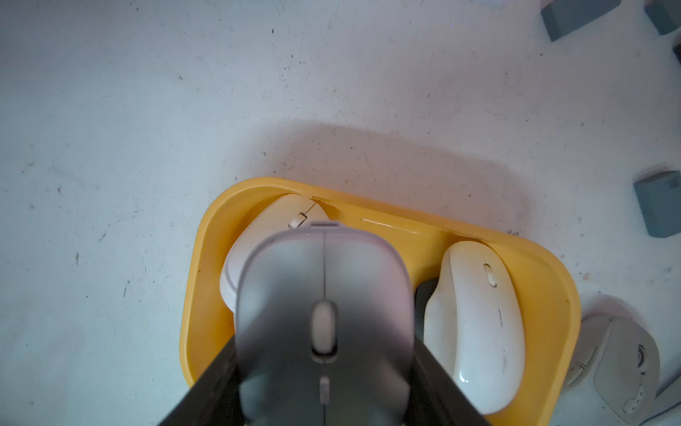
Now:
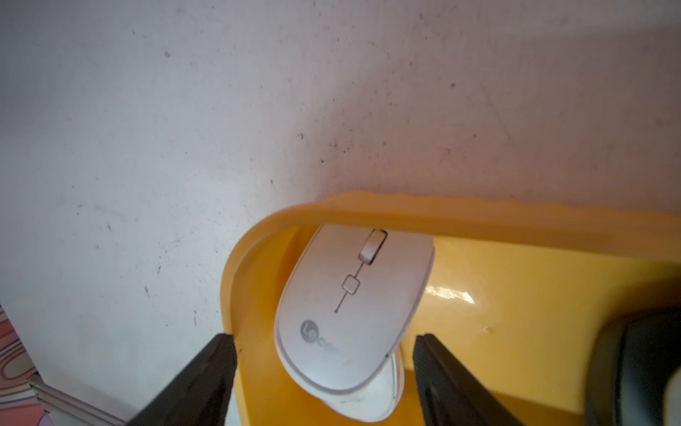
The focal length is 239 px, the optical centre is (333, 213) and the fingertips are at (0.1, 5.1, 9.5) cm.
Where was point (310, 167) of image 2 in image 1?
[266, 174]
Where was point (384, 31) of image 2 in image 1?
[321, 112]
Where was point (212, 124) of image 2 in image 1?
[200, 131]
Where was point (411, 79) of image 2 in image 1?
[332, 139]
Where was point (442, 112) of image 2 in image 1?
[345, 160]
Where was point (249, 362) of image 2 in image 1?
[200, 288]
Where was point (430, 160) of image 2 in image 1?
[337, 184]
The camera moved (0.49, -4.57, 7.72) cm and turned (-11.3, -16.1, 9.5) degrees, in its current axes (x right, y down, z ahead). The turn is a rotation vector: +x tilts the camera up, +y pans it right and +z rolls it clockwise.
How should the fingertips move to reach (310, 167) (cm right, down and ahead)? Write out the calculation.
Same point in image 1: (266, 174)
Lens distortion: small
With the camera's turn undone = (266, 174) rotated by (11.3, 16.1, -9.5) degrees = (324, 132)
Parallax in y = 132 − 167 = -35 px
Pixels from centre = 132 − 213 = -81 px
Depth = (focal length × move down − pixels from centre × move ahead) ÷ parallax = (239 × (-4.57) − (-81) × 7.72) ÷ (-35) = (-1092.23 − (-625.32)) ÷ (-35) = -466.91 ÷ (-35) = 13.3 cm
Right of the camera ≈ -1.3 cm
Down from the camera ≈ -2.4 cm
From the fingertips = (right, down, depth) − fingertips = (-1.3, -2.4, 13.3) − (0.1, 5.1, 9.5) = (-1.4, -7.5, 3.8) cm
Between the fingers? no
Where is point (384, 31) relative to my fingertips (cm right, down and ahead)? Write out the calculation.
Same point in image 1: (321, 112)
Lens distortion: small, but non-square pixels can throw off triangulation
Depth by eye ≈ 11.2 cm
Right of the camera ≈ 2.4 cm
Down from the camera ≈ -7.9 cm
From the fingertips = (right, down, depth) − fingertips = (2.4, -7.9, 11.2) − (0.1, 5.1, 9.5) = (2.3, -13.0, 1.7) cm
Between the fingers? no
